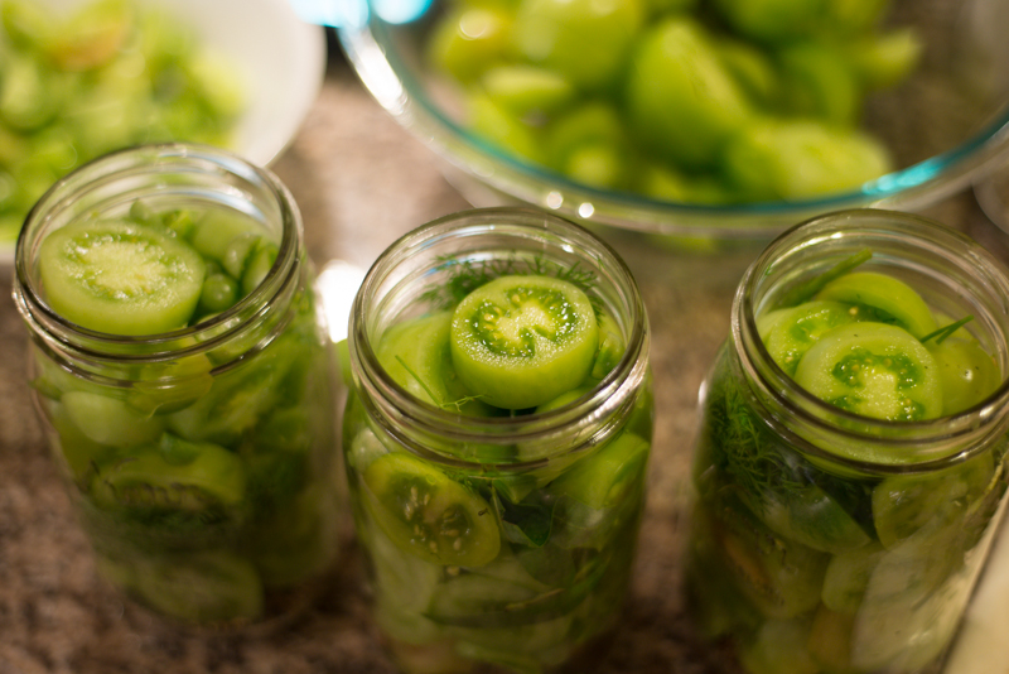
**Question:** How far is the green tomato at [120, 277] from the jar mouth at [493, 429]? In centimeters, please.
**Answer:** Best guess: 12.8 cm.

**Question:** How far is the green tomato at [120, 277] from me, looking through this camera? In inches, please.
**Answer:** It's 15.9 in away.

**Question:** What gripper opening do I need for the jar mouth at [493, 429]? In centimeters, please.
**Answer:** Around 8.4 cm across.

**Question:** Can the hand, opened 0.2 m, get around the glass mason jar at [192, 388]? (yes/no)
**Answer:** Yes.

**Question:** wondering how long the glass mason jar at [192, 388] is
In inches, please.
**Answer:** It measures roughly 6.1 in.

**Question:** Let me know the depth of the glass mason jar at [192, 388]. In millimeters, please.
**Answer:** Depth: 401 mm.

